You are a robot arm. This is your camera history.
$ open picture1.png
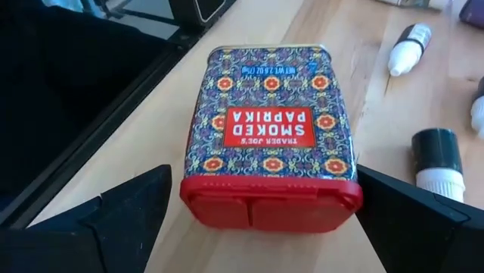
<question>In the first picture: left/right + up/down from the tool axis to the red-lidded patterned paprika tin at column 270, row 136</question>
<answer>right by 0.1 cm / up by 2.1 cm</answer>
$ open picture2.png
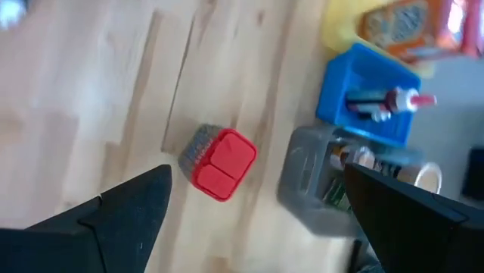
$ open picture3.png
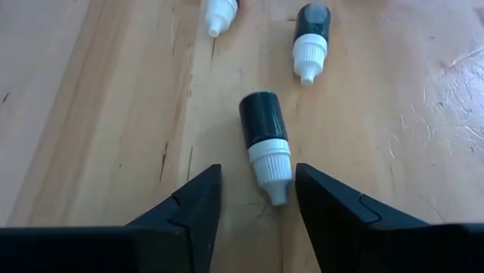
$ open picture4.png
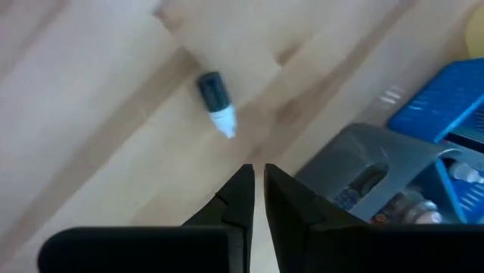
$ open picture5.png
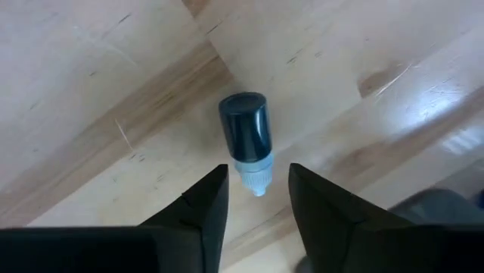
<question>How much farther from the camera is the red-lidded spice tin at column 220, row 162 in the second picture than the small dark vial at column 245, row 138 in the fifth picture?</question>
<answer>14.4 cm</answer>
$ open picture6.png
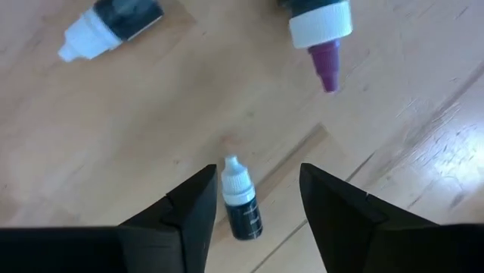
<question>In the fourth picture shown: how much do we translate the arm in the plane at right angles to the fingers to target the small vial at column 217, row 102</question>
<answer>left by 2.7 cm / up by 1.7 cm</answer>
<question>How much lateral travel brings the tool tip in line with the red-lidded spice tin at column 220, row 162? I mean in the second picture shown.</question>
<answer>left by 3.0 cm</answer>
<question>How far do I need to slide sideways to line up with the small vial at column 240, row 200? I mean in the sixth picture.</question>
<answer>left by 1.0 cm</answer>
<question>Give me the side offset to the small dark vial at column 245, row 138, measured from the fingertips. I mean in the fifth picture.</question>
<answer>left by 0.9 cm</answer>
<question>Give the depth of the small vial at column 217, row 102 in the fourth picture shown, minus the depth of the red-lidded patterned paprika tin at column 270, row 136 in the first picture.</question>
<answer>7.1 cm</answer>
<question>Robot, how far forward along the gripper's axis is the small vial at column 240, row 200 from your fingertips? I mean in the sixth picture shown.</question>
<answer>~1.6 cm</answer>
